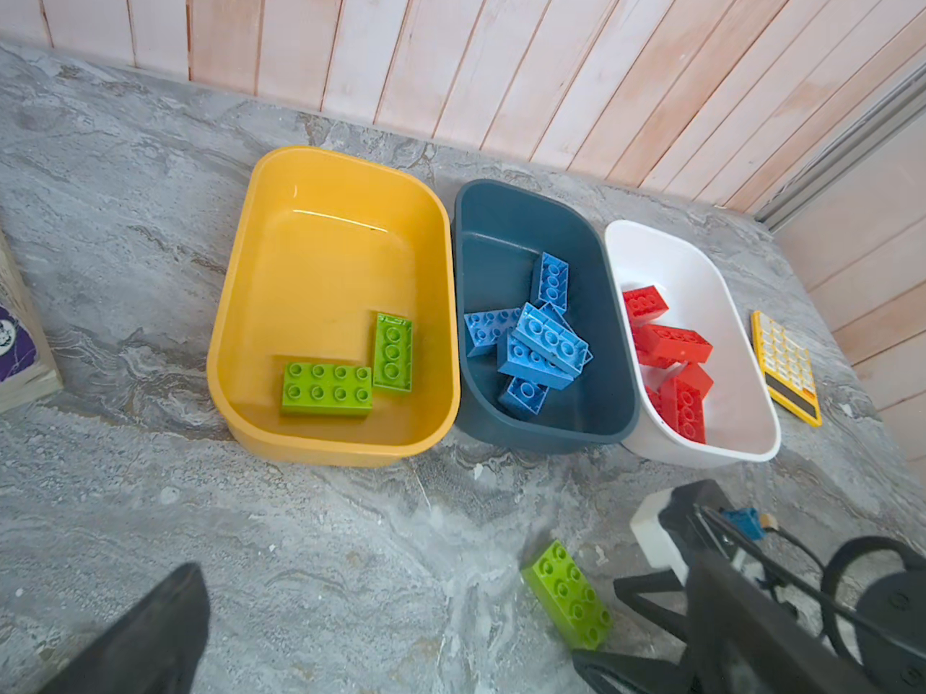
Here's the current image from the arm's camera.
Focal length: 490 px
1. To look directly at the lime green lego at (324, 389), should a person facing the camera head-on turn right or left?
Right.
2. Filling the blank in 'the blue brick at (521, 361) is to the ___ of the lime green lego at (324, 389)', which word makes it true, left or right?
Right.
